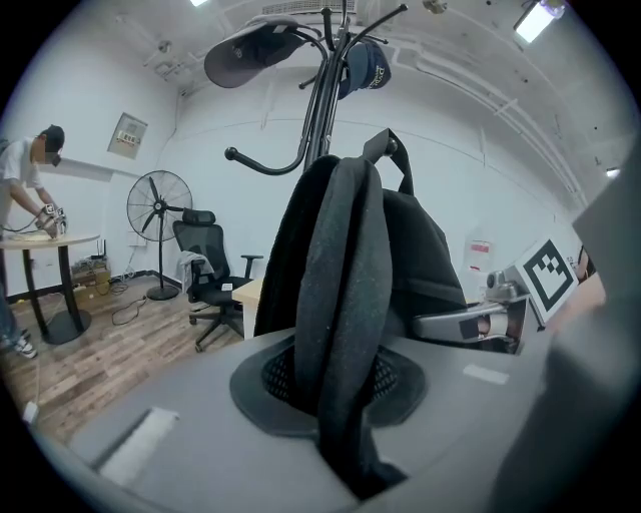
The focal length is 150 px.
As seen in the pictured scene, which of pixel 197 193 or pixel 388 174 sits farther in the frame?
pixel 197 193

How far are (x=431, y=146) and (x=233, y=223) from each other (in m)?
2.151

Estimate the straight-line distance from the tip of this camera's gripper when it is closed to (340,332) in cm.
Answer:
4.3

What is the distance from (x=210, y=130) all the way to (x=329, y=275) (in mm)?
2412

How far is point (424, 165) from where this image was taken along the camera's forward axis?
1.183m

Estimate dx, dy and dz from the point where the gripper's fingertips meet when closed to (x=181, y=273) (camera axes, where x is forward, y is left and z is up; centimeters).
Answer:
(59.6, 84.7, -6.7)

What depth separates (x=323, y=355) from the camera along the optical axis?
0.071m

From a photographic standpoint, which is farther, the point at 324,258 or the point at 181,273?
the point at 181,273

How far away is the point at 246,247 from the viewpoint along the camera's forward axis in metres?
1.371

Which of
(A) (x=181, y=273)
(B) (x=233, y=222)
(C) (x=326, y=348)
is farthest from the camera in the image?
(B) (x=233, y=222)

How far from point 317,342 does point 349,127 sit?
171.6 cm

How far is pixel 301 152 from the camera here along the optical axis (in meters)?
0.219

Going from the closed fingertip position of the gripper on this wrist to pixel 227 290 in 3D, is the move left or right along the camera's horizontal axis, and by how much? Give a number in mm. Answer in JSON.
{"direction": "left", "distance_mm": 691}

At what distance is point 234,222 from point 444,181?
2126mm

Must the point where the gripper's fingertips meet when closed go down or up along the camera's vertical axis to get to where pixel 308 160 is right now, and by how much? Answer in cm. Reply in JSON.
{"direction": "up", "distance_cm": 20.1}

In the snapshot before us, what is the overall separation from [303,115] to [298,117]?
2.19 inches

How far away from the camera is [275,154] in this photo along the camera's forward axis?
1284 mm

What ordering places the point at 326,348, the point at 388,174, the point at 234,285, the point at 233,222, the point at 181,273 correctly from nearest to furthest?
the point at 326,348, the point at 181,273, the point at 234,285, the point at 388,174, the point at 233,222

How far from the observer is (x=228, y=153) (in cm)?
18.7

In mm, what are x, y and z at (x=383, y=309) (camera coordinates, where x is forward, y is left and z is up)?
(69, -30, -28)

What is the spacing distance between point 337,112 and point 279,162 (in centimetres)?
79.0

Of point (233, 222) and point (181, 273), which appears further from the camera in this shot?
point (233, 222)

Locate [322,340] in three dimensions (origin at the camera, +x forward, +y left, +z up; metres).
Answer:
(0.071, 0.000, -0.045)

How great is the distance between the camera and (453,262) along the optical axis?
49.42 inches

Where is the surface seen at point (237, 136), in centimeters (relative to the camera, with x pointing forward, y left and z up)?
(129.3, 93.2, 128.5)

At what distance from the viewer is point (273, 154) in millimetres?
1285

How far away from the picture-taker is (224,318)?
1.106 meters
